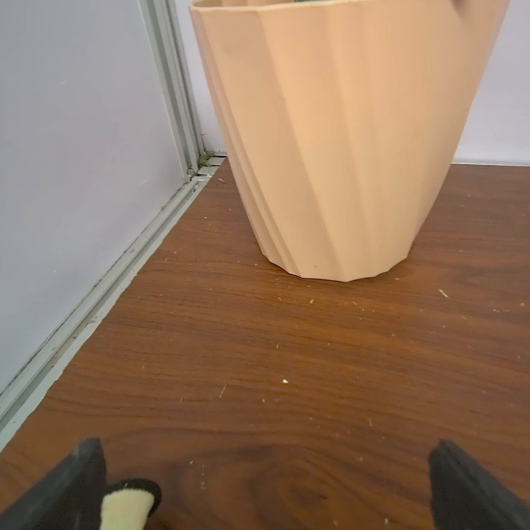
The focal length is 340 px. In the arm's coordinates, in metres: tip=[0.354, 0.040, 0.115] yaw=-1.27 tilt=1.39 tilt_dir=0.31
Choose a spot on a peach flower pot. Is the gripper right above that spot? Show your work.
Peach flower pot: pixel (344, 137)
Where the gripper would land: below the image
Error right in the image ≈ 0.049 m
Error up in the image ≈ 0.140 m
Image right, in the arm's axes = (cos(yaw), sin(yaw)) = (cos(-1.27), sin(-1.27)) = (0.296, -0.955)
Image up, in the arm's axes = (-sin(yaw), cos(yaw)) = (0.955, 0.296)
Move = error right × image right + error up × image up = 0.049 × (0.296, -0.955) + 0.140 × (0.955, 0.296) = (0.148, -0.005) m
Goal = tip + move = (0.354, 0.040) + (0.148, -0.005) = (0.502, 0.035) m
Distance to move = √(0.148² + (-0.005)²) = 0.148 m
Lined up (within 0.02 m)? 0.148 ≥ 0.02, so no
